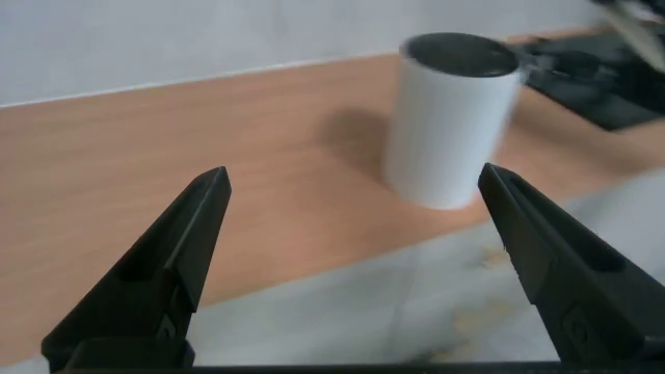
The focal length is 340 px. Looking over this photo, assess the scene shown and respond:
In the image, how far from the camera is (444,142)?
408mm

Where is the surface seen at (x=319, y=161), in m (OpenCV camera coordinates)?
(-0.024, -0.048, 0.568)

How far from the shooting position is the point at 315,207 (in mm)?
488

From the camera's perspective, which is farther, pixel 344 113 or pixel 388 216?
pixel 344 113

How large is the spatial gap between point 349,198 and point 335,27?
1.805 feet

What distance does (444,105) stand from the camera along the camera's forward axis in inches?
14.94

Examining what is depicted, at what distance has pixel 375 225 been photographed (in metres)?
0.462

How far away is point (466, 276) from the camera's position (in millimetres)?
655

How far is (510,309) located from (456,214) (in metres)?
0.546

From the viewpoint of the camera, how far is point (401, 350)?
879 mm

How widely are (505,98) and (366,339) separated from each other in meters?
0.539

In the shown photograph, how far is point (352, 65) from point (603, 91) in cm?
60.4

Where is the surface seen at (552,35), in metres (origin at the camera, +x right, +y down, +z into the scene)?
(0.731, -0.516, 1.118)

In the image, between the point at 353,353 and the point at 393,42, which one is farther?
the point at 393,42

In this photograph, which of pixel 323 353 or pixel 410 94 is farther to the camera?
pixel 323 353

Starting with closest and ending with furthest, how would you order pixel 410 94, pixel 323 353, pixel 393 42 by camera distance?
1. pixel 410 94
2. pixel 323 353
3. pixel 393 42

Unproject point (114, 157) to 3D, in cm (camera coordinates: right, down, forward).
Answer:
(-37.5, -5.6, 57.0)

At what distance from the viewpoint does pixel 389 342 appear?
778 millimetres

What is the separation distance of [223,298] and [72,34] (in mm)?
657

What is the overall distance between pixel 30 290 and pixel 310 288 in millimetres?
329

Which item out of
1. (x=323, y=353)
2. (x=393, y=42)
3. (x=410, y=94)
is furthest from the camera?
(x=393, y=42)

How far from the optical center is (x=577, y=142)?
63.1 centimetres

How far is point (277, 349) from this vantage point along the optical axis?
56.0cm
